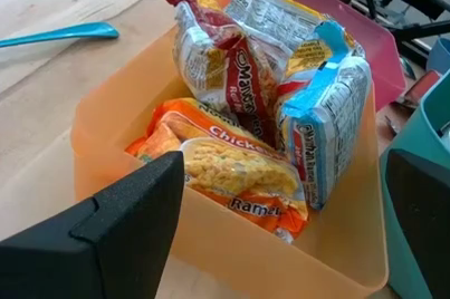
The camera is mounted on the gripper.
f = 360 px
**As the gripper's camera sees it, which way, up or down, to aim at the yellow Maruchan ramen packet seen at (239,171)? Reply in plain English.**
Down, in its own frame.

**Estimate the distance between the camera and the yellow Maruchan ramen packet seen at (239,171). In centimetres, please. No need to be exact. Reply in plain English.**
Roughly 22 cm.

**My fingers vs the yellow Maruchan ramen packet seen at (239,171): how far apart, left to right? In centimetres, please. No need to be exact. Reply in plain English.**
Roughly 2 cm left for the yellow Maruchan ramen packet seen at (239,171).

